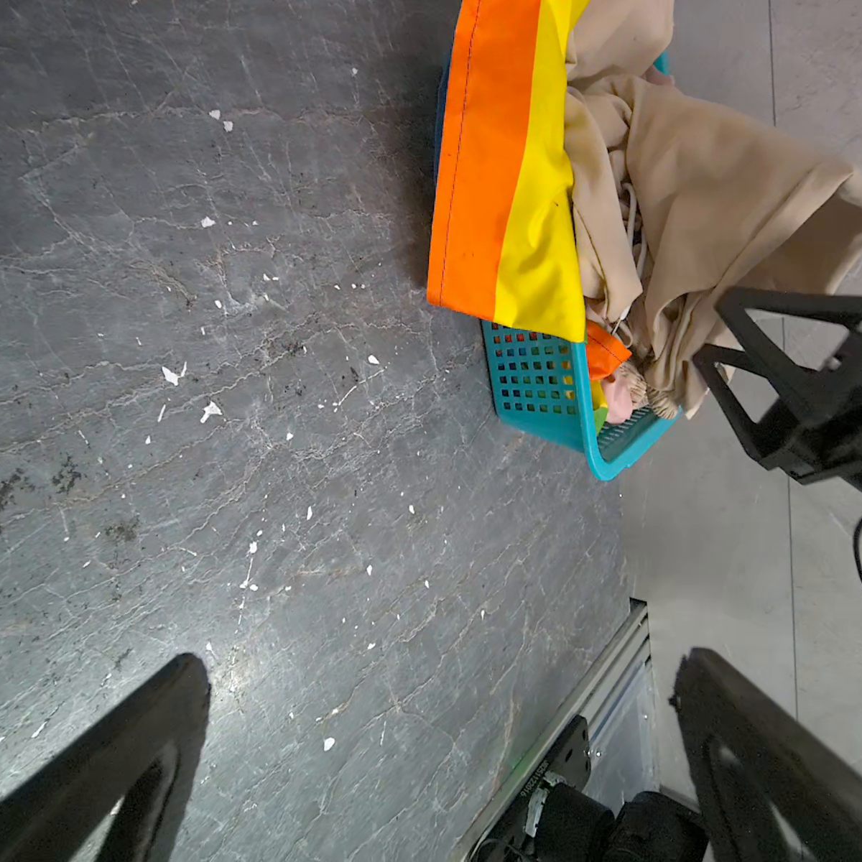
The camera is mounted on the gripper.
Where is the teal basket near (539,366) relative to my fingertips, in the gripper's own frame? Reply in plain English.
In the tool frame, the offset from the fingertips to the teal basket near (539,366) is 7.7 centimeters to the right, 4.8 centimeters down and 28.2 centimeters forward.
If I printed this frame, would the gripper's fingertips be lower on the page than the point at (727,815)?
No.
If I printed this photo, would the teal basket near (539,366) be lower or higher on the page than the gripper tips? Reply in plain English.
In the photo, the teal basket near (539,366) appears higher than the gripper tips.
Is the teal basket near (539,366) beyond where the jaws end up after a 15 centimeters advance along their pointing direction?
yes
